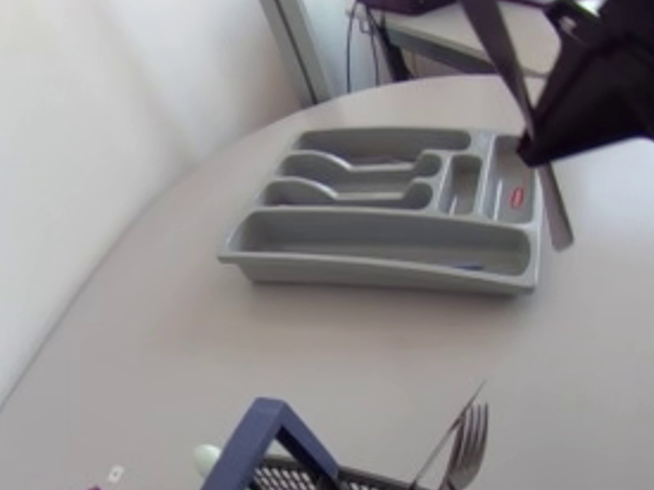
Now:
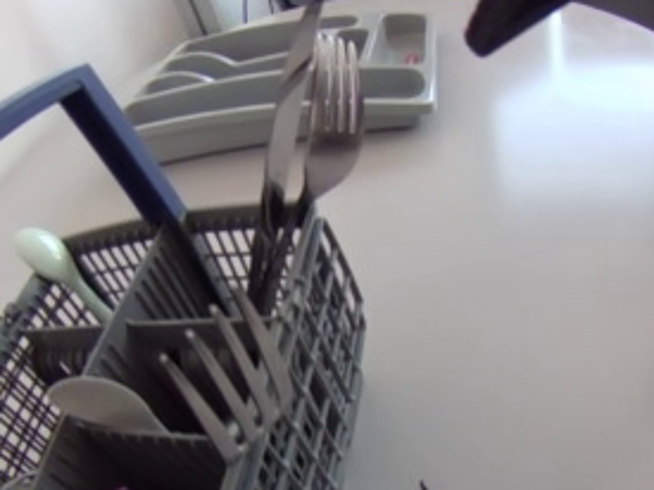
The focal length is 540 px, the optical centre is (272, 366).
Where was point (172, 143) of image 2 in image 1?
[289, 271]
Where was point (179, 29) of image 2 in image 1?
[281, 71]
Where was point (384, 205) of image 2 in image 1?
[482, 390]
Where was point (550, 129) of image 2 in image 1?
[634, 315]
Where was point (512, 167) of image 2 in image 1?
[594, 362]
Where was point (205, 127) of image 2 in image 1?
[328, 267]
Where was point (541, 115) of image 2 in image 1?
[628, 295]
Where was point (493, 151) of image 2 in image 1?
[581, 338]
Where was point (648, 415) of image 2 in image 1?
out of view
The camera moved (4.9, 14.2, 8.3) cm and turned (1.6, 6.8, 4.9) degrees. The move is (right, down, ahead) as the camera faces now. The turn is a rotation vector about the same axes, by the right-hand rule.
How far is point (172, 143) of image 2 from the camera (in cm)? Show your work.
In image 1: (289, 271)
Lens distortion: too large to triangulate
Depth ~ 51.5 cm
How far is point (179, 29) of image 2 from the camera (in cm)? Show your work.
In image 1: (281, 71)
Lens distortion: too large to triangulate
Depth ~ 118.0 cm
